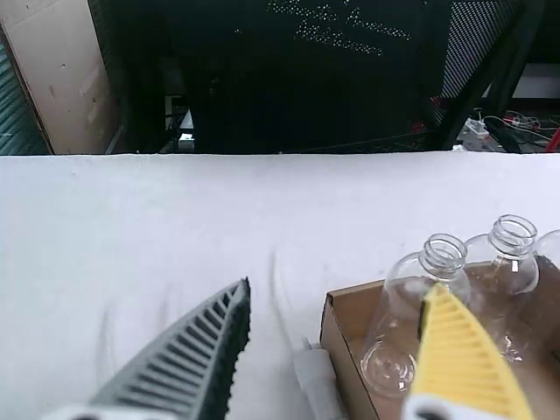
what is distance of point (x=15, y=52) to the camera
Approx. 0.778 metres.
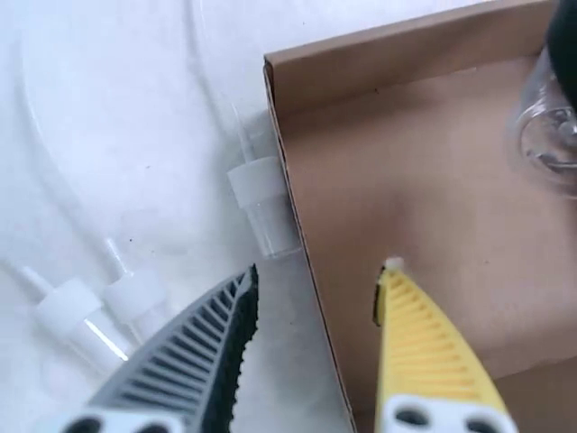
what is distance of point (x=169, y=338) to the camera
Approx. 0.097 metres.
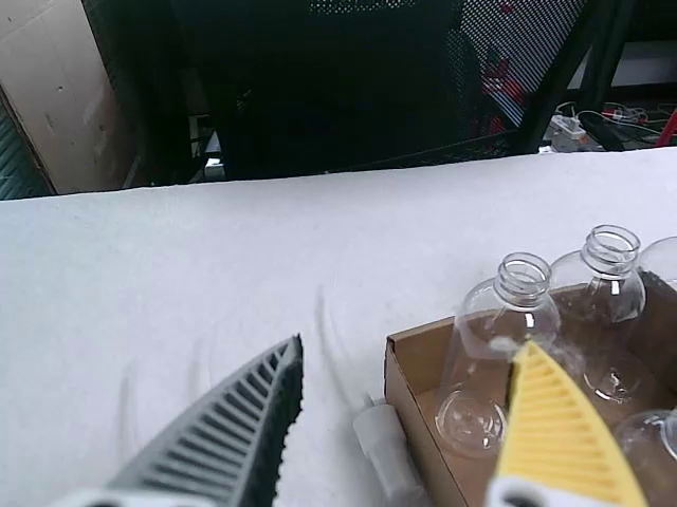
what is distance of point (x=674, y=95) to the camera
Approx. 1.811 metres.
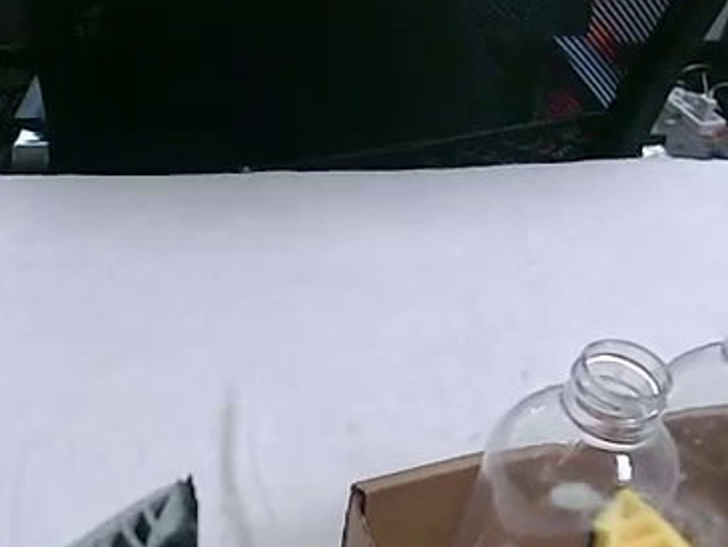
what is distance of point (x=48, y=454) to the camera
Approx. 0.294 metres.
